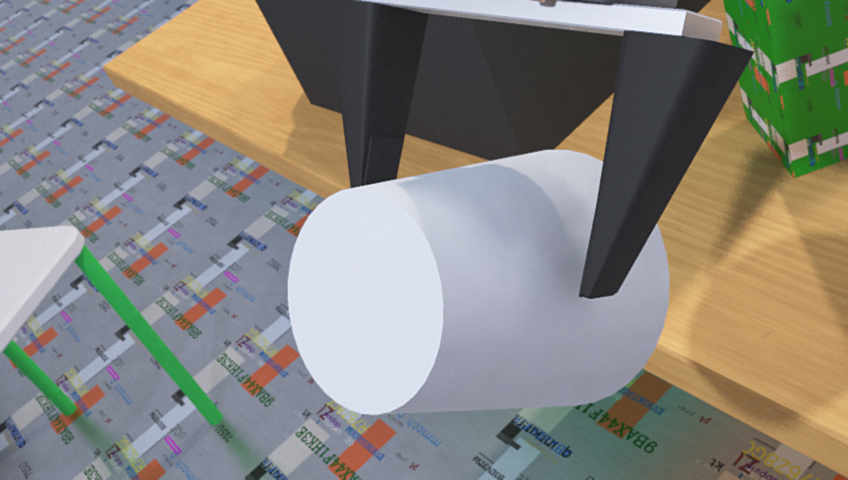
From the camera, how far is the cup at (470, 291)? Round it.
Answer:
About 21 cm from the camera.
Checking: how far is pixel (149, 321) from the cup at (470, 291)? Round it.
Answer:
187 cm
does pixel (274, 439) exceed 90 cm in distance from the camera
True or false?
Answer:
true
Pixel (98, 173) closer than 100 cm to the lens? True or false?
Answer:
false
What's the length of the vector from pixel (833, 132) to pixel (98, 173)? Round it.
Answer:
approx 243 cm
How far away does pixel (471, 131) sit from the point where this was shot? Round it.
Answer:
61 cm.
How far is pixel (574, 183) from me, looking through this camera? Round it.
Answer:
25 cm or so.
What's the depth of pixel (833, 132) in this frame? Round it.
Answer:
Looks like 48 cm.
